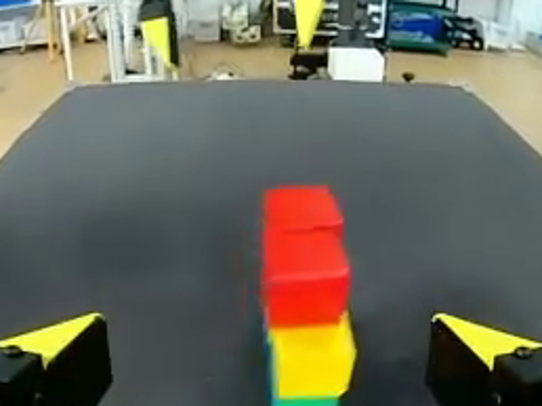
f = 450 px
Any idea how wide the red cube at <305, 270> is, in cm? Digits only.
3.2
